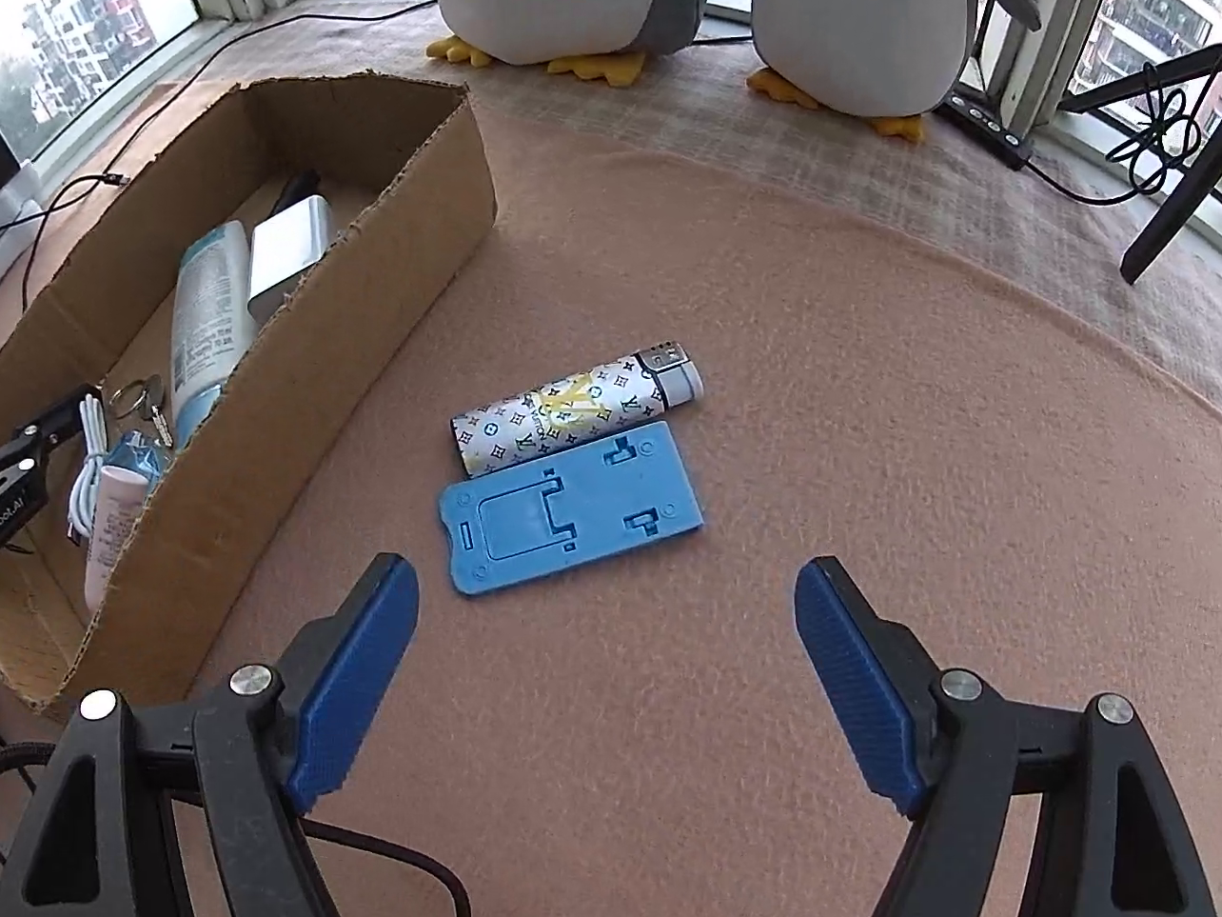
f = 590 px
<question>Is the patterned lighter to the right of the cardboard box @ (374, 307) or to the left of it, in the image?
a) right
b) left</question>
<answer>a</answer>
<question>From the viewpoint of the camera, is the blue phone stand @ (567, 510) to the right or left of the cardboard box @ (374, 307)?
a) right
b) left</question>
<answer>a</answer>
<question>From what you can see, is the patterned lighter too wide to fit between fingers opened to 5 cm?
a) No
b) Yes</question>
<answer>a</answer>
